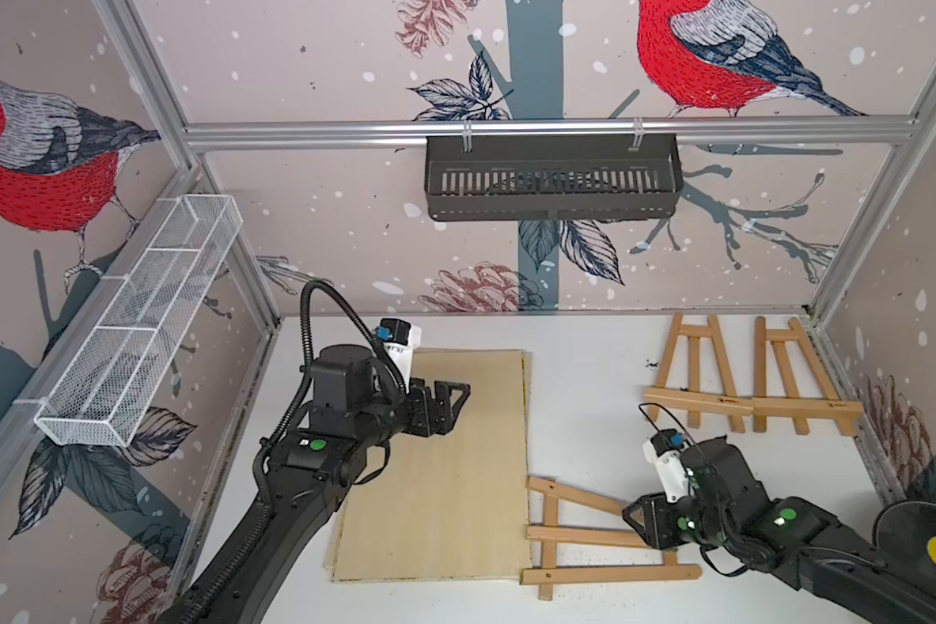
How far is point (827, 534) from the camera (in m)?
0.57
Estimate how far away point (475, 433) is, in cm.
102.5
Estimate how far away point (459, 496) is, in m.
0.94
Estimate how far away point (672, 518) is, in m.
0.73
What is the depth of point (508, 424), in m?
1.03
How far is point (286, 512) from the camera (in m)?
0.52
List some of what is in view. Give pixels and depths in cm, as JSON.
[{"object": "black hanging basket", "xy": [637, 177], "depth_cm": 95.3}, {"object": "white wire mesh basket", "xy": [106, 388], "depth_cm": 71.7}]
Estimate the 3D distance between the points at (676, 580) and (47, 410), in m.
0.85
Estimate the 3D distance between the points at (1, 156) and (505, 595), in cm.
83.6
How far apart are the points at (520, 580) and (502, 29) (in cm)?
81.9
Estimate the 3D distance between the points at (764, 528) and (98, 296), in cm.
85.8
